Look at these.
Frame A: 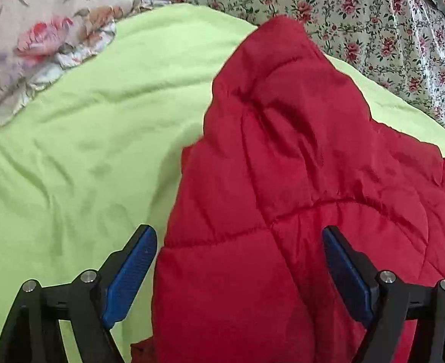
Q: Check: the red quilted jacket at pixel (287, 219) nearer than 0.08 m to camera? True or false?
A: false
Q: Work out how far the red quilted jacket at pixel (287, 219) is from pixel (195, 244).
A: Taking depth into account, the red quilted jacket at pixel (287, 219) and pixel (195, 244) are 0.052 m apart.
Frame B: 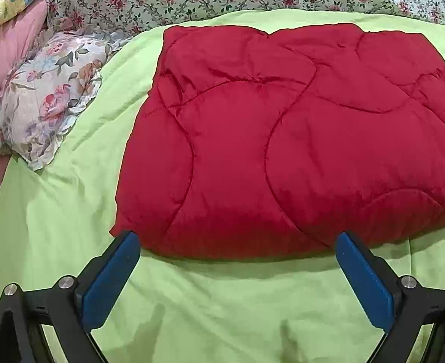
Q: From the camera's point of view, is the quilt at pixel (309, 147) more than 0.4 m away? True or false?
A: false
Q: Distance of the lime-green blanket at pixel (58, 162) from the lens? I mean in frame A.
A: The range from the camera to the lime-green blanket at pixel (58, 162) is 0.192 m.
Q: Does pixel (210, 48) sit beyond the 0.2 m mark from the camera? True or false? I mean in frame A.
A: true
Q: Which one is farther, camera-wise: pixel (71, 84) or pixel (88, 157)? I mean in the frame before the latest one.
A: Looking at pixel (71, 84) and pixel (88, 157), the one further back is pixel (71, 84).
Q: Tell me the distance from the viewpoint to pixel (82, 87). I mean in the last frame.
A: The photo places pixel (82, 87) at a depth of 0.443 m.
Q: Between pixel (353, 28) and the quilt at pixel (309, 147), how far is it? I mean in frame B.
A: The quilt at pixel (309, 147) and pixel (353, 28) are 0.245 m apart.
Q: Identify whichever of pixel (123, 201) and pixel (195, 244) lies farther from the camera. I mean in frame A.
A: Given pixel (123, 201) and pixel (195, 244), the farther one from the lens is pixel (123, 201).
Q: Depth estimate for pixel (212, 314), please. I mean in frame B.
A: The photo places pixel (212, 314) at a depth of 0.197 m.
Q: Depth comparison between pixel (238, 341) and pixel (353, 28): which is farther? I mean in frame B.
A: Of pixel (238, 341) and pixel (353, 28), the one farther from the camera is pixel (353, 28).
